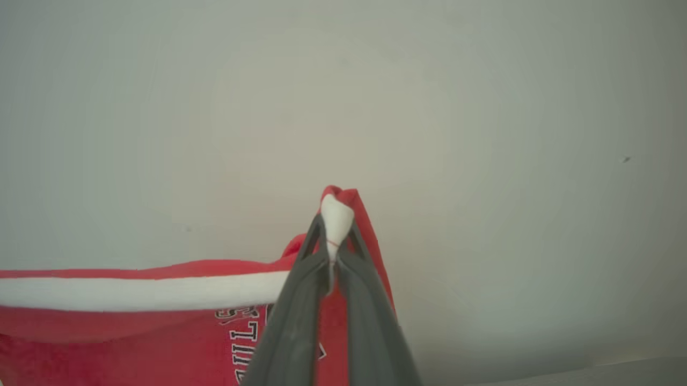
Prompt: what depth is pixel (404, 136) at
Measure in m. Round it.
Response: 0.32

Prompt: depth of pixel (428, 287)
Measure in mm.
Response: 366

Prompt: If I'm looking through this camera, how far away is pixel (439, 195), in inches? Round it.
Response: 13

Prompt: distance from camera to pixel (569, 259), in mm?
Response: 340

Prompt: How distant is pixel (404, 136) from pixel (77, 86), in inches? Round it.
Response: 17

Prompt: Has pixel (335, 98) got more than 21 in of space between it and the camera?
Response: no

